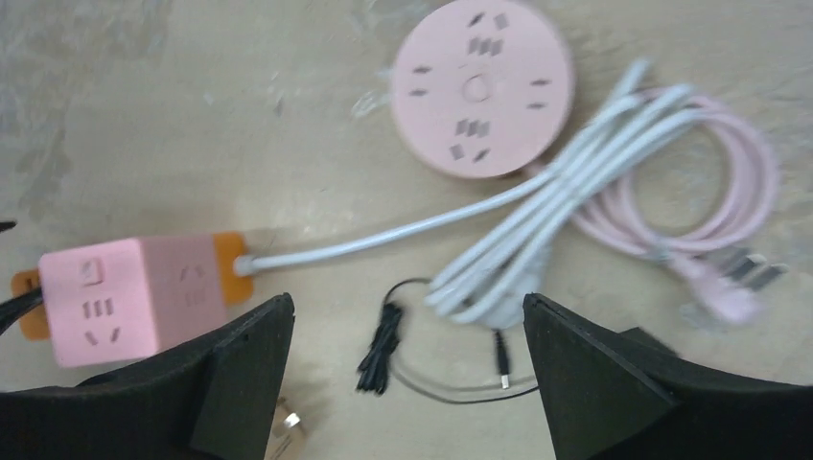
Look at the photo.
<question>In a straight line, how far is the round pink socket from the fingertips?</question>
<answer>14.9cm</answer>
